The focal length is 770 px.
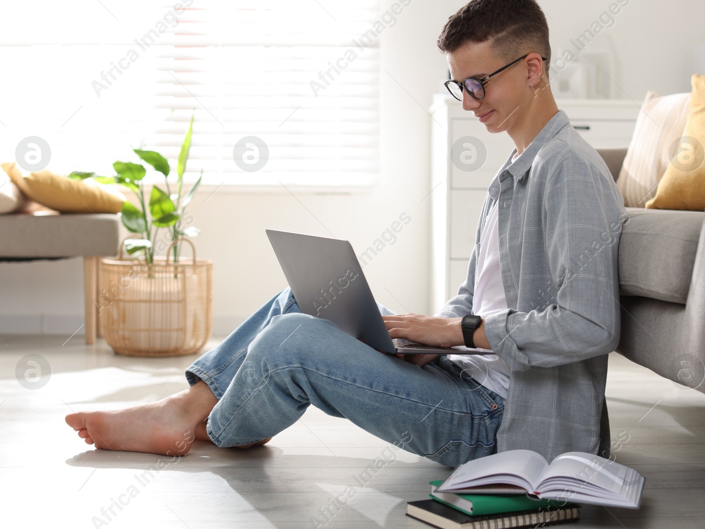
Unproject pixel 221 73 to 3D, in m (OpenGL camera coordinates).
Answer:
(-0.59, 0.86, -3.46)

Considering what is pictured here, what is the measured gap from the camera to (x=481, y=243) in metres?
1.44

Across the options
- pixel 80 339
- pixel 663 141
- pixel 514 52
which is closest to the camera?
pixel 514 52

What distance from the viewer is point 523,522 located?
1.15m

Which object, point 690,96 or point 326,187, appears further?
point 326,187

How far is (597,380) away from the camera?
1.26 metres

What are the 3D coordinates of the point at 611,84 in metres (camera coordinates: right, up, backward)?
(1.15, 0.80, -3.40)

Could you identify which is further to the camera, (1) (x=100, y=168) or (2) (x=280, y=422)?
(1) (x=100, y=168)

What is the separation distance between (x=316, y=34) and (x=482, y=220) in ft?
7.30

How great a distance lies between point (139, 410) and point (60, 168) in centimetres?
221

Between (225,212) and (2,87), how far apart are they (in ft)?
3.74

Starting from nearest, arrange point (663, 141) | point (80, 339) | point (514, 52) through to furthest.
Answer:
point (514, 52)
point (663, 141)
point (80, 339)

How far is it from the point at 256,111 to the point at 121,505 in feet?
8.07

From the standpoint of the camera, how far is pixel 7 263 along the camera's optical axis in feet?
11.4

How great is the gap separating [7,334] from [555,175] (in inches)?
113

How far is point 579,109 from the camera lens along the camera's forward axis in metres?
3.01

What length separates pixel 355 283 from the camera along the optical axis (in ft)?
4.09

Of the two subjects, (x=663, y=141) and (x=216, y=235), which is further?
(x=216, y=235)

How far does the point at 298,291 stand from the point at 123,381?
1.11 meters

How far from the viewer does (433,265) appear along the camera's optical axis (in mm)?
3389

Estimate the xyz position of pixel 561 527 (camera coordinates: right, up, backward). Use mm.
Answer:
(319, -401, -1169)

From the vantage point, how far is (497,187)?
4.34ft

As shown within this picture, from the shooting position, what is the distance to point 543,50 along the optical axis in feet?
4.29
